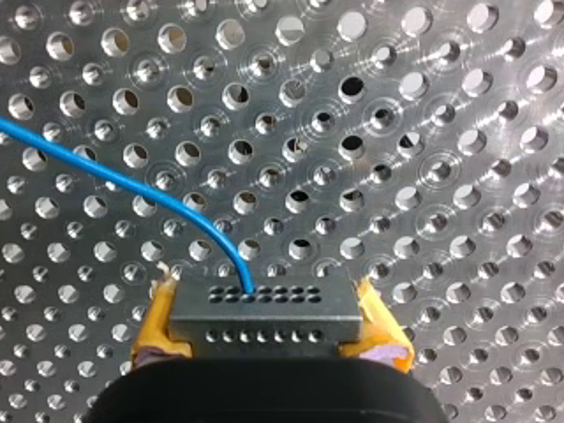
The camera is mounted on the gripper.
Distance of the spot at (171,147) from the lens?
Approximately 20 cm.

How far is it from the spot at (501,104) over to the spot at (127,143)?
Approximately 13 cm.

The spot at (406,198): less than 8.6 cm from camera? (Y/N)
N.

